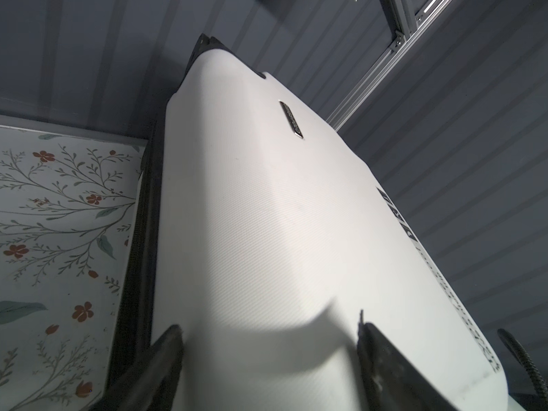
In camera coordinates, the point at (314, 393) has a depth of 0.079 meters.
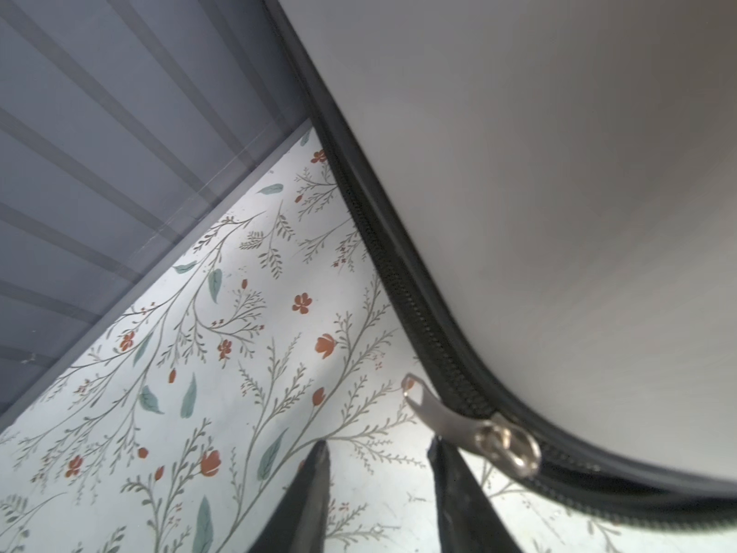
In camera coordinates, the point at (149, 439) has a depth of 0.240 meters.
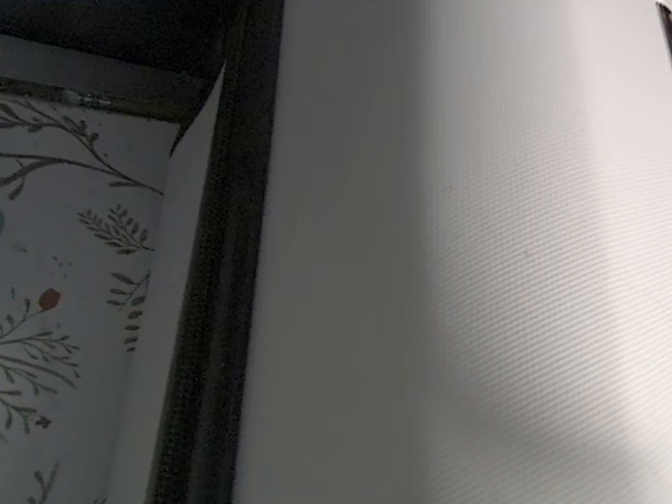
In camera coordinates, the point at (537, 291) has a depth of 0.124 meters.
